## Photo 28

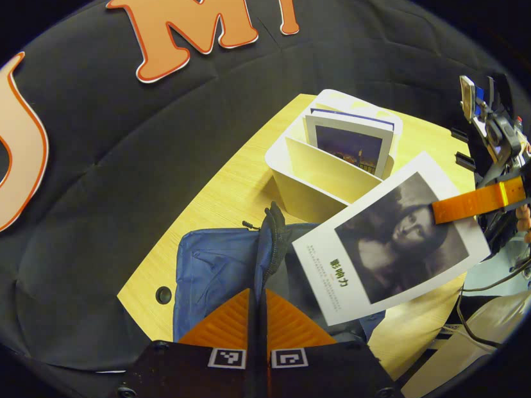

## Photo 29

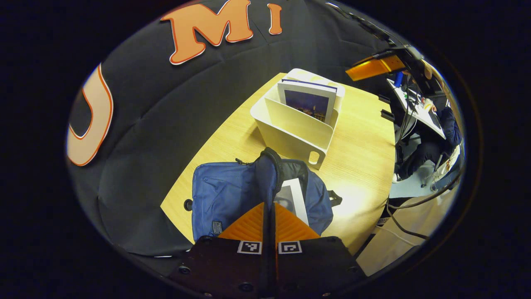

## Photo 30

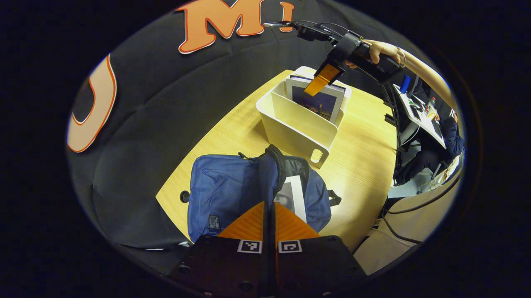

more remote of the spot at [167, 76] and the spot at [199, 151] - The spot at [199, 151].
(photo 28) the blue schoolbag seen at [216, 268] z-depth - 345 millimetres.
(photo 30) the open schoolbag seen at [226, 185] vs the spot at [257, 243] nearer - The spot at [257, 243].
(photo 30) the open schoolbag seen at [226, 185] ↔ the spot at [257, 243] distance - 285 millimetres.
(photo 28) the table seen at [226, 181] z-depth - 622 millimetres.
